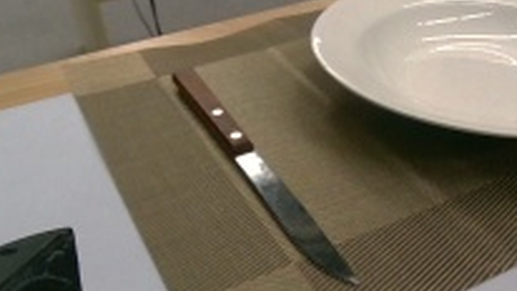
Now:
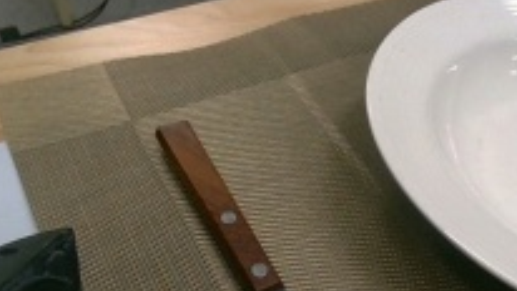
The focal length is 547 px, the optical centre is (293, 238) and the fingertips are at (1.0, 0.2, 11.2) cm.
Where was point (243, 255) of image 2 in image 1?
[225, 130]
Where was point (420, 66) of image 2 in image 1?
[354, 22]
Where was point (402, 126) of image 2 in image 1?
[336, 49]
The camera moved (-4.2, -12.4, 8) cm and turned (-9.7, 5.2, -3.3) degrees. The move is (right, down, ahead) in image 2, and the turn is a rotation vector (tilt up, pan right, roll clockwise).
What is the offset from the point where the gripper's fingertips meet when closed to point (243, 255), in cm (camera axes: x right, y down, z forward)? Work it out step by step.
Match in image 1: (225, 130)
Lens distortion: small
With the camera's turn undone = (225, 130) rotated by (9.7, -5.2, 3.3) degrees = (179, 21)
Shift in y = 21 - 255 = -234 px
Pixels from centre = 21 - 238 = -217 px
Depth = (focal length × move down - pixels from centre × move ahead) / shift = (547 × (-12.4) - (-217) × 8) / (-234) = (-6782.8 - (-1736)) / (-234) = -5046.8 / (-234) = 21.6 cm
Right of the camera = (x - centre x) × depth / focal length = (243 - 293) × 21.6 / 547 = -2.0 cm
Down from the camera = (y - centre y) × depth / focal length = (255 - 238) × 21.6 / 547 = 0.7 cm
Offset = (right, down, depth) - fingertips = (-2.0, 0.7, 21.6) - (1.0, 0.2, 11.2) = (-3.0, 0.5, 10.4) cm
Is that point where the fingertips would close? no
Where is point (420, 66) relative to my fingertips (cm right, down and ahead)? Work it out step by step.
Match in image 1: (354, 22)
Lens distortion: small
With the camera's turn undone = (354, 22) rotated by (9.7, -5.2, 3.3) degrees = (323, -89)
Shift in y = -89 - 66 = -155 px
Pixels from centre = -89 - 238 = -327 px
Depth = (focal length × move down - pixels from centre × move ahead) / shift = (547 × (-12.4) - (-327) × 8) / (-155) = (-6782.8 - (-2616)) / (-155) = -4166.8 / (-155) = 26.9 cm
Right of the camera = (x - centre x) × depth / focal length = (420 - 293) × 26.9 / 547 = 6.2 cm
Down from the camera = (y - centre y) × depth / focal length = (66 - 238) × 26.9 / 547 = -8.5 cm
Offset = (right, down, depth) - fingertips = (6.2, -8.5, 26.9) - (1.0, 0.2, 11.2) = (5.2, -8.7, 15.7) cm
Is that point where the fingertips would close? no
